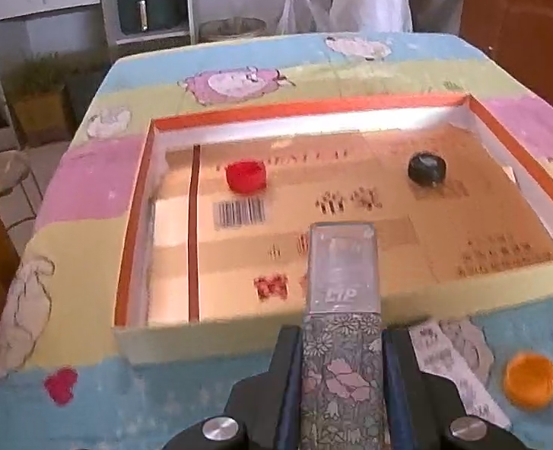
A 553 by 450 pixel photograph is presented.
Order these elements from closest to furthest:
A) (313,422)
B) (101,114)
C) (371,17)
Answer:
(313,422) → (101,114) → (371,17)

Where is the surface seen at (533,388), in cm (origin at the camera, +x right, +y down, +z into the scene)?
(12.8, 8.5, 20.2)

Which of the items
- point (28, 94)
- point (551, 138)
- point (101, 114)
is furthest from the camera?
point (28, 94)

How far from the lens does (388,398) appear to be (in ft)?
0.33

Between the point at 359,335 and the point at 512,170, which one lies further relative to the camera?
the point at 512,170

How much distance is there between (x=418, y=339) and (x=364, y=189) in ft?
0.46

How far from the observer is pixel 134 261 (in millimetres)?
280

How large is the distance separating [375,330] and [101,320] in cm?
20.5

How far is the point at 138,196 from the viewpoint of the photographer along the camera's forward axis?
0.32 m

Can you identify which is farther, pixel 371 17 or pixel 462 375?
pixel 371 17

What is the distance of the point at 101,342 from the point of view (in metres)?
0.25

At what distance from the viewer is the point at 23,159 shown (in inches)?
46.64

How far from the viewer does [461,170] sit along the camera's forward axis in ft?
1.17

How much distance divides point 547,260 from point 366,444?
0.814ft

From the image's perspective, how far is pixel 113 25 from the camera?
159.5 centimetres

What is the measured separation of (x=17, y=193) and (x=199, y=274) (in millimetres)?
1508

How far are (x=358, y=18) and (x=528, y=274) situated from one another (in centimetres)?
140.0

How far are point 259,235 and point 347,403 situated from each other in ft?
0.71

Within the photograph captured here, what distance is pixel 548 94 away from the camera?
787 mm

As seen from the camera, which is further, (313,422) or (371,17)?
(371,17)

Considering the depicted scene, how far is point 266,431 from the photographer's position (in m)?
0.08

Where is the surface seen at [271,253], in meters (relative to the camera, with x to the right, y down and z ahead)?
(-0.003, 0.019, 0.300)

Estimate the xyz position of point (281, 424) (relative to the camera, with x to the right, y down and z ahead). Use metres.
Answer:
(0.000, 0.038, 0.085)
